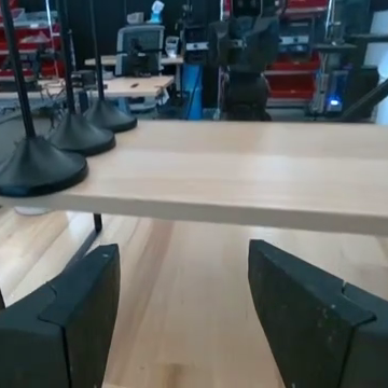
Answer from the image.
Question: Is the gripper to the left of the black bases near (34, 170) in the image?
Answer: No

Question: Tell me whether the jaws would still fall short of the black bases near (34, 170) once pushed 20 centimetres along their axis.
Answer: No

